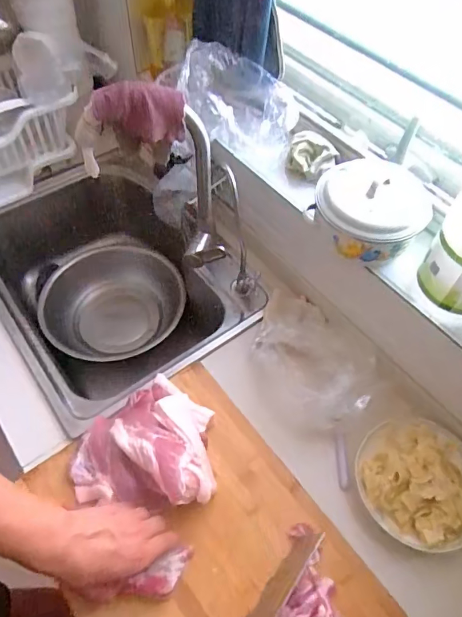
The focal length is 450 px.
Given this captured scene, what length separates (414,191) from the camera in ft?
2.13

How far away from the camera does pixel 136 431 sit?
0.61 metres

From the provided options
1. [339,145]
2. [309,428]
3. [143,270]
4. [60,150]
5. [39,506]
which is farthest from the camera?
[143,270]

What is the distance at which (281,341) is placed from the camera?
0.77 metres

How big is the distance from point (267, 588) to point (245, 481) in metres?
0.13

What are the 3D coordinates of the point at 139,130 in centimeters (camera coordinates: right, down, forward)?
(-13.8, -26.9, 67.5)

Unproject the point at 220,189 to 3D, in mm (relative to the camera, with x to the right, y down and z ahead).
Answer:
(-20, -237, 891)

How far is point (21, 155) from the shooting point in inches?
38.45

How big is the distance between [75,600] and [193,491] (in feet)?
0.60

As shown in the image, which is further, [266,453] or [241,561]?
[266,453]

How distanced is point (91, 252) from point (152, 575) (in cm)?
76.5

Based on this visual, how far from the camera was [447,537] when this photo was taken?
1.954ft

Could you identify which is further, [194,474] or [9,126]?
[9,126]

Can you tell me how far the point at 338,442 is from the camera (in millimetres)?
658

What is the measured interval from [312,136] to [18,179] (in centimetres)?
65.4

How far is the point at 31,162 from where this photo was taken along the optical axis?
0.99m

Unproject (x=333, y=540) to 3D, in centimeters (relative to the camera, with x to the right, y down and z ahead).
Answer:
(13.6, 30.8, 59.3)

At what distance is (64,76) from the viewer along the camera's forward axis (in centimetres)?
96.1

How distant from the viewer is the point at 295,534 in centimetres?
59.6

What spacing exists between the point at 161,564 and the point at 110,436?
17.5 cm

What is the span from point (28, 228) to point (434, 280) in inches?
35.24

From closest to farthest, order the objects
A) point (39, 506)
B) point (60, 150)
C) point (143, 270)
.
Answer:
point (39, 506) < point (60, 150) < point (143, 270)
